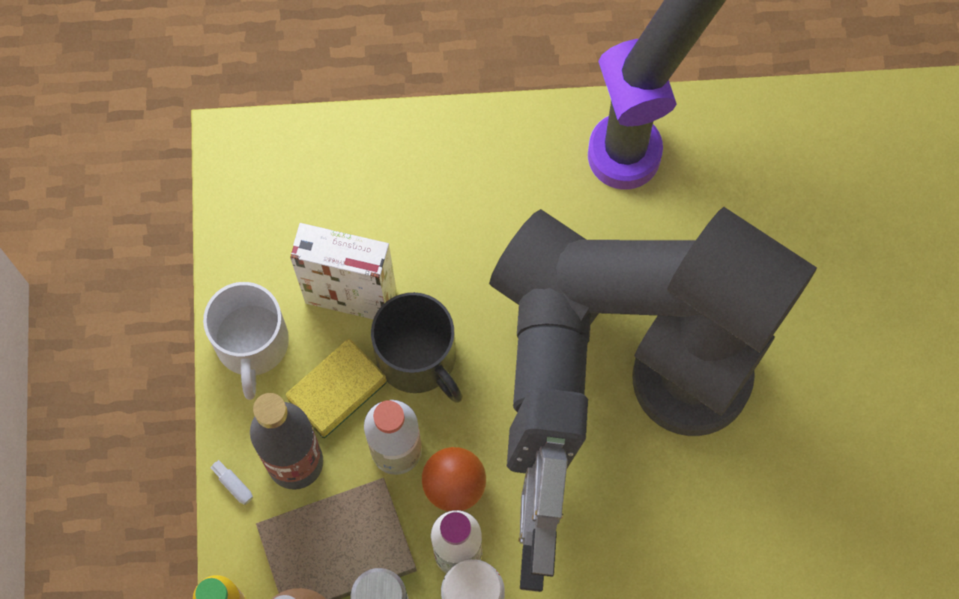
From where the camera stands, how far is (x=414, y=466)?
1.912 m

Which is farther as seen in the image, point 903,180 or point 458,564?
point 903,180

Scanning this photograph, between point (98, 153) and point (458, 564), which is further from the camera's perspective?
point (98, 153)

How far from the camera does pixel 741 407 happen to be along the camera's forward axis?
189.8 cm

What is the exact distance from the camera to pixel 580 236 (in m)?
1.864

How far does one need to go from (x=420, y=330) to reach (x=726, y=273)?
40.8 cm

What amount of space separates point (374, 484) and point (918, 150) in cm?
70.5

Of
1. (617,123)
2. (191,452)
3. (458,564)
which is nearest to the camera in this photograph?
(458,564)

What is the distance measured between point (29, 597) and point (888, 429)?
3.982ft

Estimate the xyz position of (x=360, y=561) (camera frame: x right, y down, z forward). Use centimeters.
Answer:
(-12.1, 26.8, 186.3)

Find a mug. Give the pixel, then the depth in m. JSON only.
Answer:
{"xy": [246, 331], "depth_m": 1.957}

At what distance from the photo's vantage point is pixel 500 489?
75.09 inches

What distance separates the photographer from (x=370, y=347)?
1.955 m

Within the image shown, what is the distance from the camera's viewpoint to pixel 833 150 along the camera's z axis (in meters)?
2.018

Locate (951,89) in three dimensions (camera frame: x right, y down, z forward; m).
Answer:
(0.528, -0.235, 2.039)

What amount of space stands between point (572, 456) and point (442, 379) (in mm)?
167

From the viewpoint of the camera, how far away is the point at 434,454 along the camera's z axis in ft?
6.159

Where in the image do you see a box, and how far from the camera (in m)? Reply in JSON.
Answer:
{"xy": [342, 271], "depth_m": 1.822}

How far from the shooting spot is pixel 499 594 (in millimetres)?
1761
